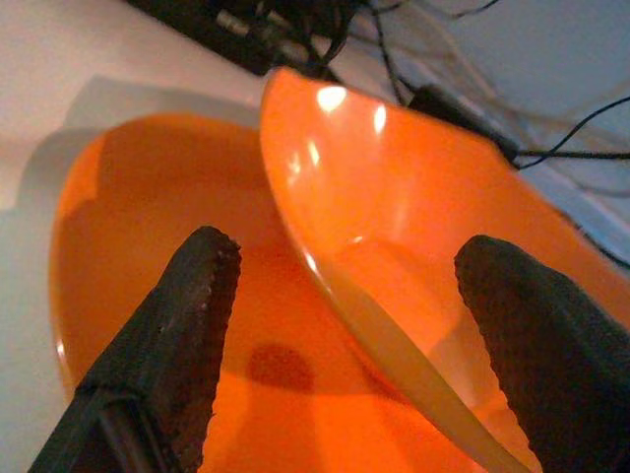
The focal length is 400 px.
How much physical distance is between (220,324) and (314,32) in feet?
1.27

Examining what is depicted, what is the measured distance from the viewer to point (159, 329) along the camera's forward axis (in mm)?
63

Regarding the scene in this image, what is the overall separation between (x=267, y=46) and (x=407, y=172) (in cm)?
18.1

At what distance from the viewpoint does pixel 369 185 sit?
0.19m

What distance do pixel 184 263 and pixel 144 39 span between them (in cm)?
26.2

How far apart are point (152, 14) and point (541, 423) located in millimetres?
339

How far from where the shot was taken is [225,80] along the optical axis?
0.30m

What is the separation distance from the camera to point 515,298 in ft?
0.26

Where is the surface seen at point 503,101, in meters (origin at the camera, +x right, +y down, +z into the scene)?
(0.217, -0.162, 0.457)

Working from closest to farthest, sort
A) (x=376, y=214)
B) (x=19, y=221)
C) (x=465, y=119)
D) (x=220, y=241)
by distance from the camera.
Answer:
1. (x=220, y=241)
2. (x=19, y=221)
3. (x=376, y=214)
4. (x=465, y=119)

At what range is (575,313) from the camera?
0.221 ft

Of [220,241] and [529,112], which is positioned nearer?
[220,241]

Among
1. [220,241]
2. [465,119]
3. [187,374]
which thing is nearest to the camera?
[187,374]

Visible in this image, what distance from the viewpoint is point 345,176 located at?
0.18m

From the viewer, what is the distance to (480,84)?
0.46 m

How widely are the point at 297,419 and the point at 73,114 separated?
17.3cm

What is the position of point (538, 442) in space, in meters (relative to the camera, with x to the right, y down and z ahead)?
(0.039, 0.036, 0.070)

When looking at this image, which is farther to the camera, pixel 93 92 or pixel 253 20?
pixel 253 20

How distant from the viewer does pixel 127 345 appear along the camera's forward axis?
62mm

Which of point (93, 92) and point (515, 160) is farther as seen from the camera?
point (515, 160)

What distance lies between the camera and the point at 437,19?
1.531 ft

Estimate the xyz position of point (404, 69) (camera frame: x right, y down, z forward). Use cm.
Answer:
(11.1, -21.6, 49.9)

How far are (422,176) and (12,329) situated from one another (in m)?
0.18
